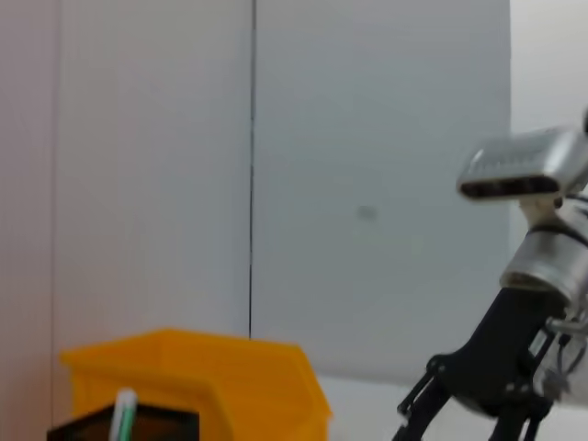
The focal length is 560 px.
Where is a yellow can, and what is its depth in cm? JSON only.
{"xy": [212, 372], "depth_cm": 58.9}
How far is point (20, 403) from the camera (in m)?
0.54
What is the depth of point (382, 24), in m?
0.85
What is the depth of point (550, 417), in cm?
71.6
